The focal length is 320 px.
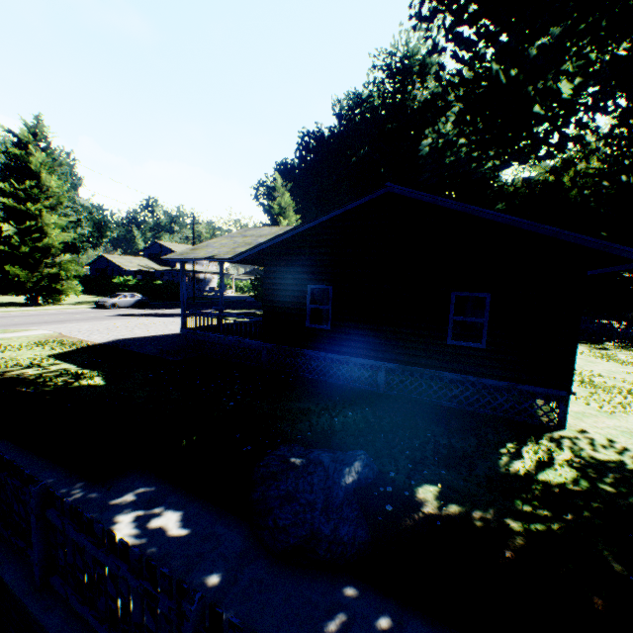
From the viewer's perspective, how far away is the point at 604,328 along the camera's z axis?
24.9 metres

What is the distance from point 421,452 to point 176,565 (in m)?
5.12

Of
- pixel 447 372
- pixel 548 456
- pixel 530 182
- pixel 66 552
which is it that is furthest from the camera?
pixel 530 182

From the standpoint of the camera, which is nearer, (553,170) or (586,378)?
(586,378)

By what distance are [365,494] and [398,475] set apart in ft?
3.08

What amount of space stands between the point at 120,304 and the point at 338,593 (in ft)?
114

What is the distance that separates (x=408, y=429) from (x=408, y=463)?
165cm

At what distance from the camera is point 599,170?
4122 centimetres

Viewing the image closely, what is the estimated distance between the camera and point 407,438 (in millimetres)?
7668

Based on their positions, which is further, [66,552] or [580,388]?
[580,388]

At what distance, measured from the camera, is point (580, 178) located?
1721 inches

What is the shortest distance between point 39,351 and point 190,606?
55.3 feet

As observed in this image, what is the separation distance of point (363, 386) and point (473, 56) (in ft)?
31.4

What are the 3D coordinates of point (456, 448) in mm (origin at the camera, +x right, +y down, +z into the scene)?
(3235, 3052, 7316)

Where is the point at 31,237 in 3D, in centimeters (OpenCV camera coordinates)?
(-2726, -751, 3023)

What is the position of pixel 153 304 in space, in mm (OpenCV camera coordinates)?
(-19775, -1503, 38469)

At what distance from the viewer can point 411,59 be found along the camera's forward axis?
147 ft

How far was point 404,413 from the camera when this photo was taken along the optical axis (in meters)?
9.16

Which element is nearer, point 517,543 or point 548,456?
point 517,543

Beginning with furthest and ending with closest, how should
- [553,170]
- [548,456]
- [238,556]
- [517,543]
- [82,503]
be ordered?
1. [553,170]
2. [548,456]
3. [82,503]
4. [238,556]
5. [517,543]

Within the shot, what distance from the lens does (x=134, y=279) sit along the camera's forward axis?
4856cm

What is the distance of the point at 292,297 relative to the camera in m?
12.2

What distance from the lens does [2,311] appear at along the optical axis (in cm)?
2658
